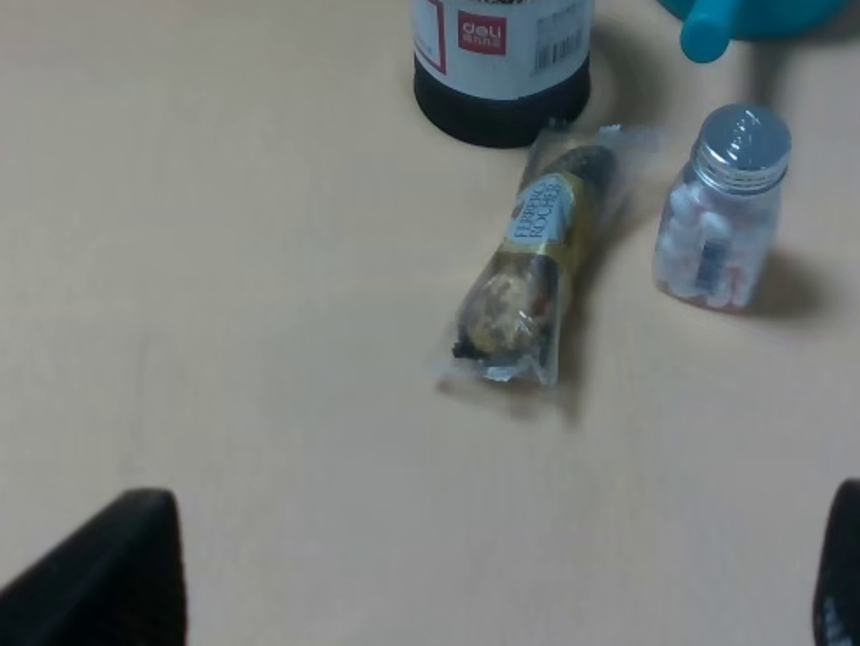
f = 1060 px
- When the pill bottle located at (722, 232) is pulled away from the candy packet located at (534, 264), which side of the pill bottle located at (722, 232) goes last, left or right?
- Left.
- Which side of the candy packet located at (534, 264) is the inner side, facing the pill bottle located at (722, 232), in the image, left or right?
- Right.
